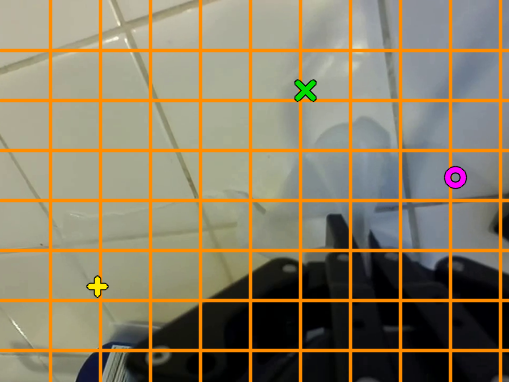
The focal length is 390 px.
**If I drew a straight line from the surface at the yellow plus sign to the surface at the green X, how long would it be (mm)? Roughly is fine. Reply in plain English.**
distance from the surface at the yellow plus sign to the surface at the green X is roughly 213 millimetres

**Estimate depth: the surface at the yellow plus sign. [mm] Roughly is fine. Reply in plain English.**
Along the camera's viewing axis, the surface at the yellow plus sign is 290 millimetres out.

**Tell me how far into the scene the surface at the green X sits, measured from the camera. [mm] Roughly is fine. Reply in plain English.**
The estimated depth of the surface at the green X from the camera is 172 millimetres.

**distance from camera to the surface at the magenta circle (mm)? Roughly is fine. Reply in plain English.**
Relative to the camera, the surface at the magenta circle sits at a depth of 171 millimetres.

